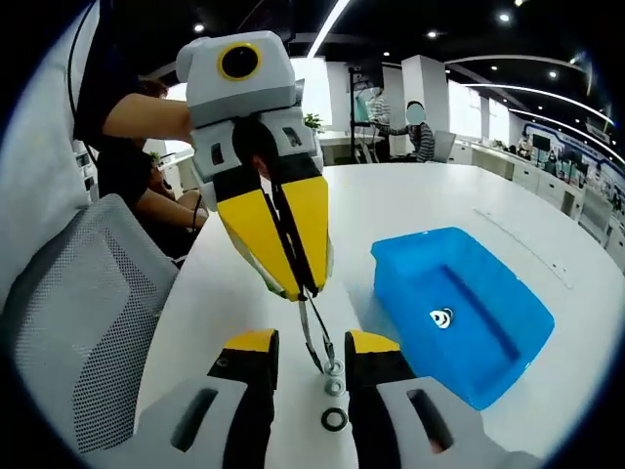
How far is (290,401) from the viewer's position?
0.375 feet

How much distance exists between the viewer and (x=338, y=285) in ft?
0.71

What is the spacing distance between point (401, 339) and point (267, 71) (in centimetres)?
22.8

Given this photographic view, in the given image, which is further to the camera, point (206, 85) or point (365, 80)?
point (365, 80)

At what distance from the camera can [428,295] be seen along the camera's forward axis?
18.5cm

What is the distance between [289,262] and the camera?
2.90 inches

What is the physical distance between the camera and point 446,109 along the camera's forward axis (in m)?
2.98

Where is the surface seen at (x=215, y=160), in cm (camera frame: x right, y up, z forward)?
(-5.4, 4.3, 9.9)

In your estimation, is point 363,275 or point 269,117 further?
point 363,275

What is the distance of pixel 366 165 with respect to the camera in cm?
70.4

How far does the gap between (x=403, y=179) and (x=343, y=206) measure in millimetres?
276

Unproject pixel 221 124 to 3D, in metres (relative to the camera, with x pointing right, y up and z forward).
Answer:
(-0.063, 0.078, 0.115)

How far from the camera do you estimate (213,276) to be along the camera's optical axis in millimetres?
240

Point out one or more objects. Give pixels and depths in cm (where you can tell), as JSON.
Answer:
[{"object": "tweezers", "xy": [327, 347]}, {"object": "black ring", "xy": [334, 421]}, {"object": "container", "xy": [459, 313], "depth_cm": 15.8}, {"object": "silver washer", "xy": [334, 369], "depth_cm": 13.5}]

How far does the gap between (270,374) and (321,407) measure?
0.08 m

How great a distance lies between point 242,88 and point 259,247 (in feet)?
0.35

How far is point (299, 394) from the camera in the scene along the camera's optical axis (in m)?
0.12

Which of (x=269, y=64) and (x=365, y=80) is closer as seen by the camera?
(x=269, y=64)
